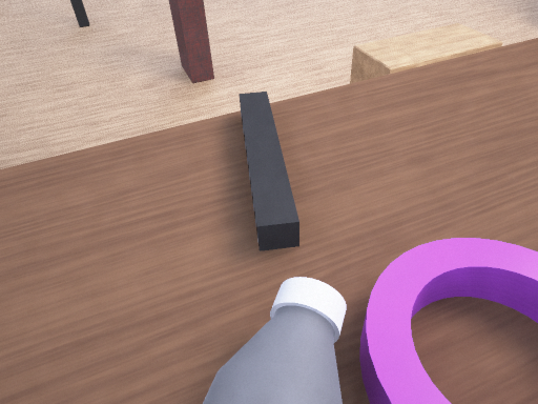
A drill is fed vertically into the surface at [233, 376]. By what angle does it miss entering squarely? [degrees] 34 degrees
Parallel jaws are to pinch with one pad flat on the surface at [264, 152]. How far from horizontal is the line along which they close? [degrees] 90 degrees
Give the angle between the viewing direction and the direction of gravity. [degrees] 48 degrees
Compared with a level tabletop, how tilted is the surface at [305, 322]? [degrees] 23 degrees
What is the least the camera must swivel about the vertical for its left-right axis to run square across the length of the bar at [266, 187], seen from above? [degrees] 5 degrees
